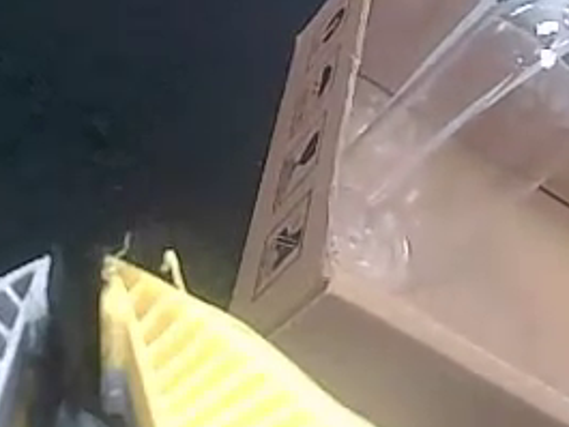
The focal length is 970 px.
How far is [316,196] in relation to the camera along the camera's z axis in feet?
0.807

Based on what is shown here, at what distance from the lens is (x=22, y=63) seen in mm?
280

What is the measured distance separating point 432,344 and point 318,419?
0.400 ft

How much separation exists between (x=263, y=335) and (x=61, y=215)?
64 millimetres

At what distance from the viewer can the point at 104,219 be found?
0.263 metres

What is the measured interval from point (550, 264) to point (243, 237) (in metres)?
0.128

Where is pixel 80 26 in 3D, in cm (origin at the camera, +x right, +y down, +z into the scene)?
(-6.5, -5.9, 30.3)

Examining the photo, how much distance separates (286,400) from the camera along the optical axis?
0.344 feet

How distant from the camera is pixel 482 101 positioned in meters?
0.259

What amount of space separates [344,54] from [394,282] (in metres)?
0.072

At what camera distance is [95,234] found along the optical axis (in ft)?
0.847

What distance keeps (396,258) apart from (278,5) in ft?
0.379

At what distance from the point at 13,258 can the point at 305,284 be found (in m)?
0.073

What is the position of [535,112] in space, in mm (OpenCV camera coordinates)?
(62, -25, 249)

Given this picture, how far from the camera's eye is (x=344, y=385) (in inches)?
9.35

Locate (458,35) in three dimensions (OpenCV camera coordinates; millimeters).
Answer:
(50, -51, 284)

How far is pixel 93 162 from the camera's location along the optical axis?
27.3 centimetres

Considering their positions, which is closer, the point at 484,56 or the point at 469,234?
the point at 484,56

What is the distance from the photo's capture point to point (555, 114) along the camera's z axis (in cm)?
24.8
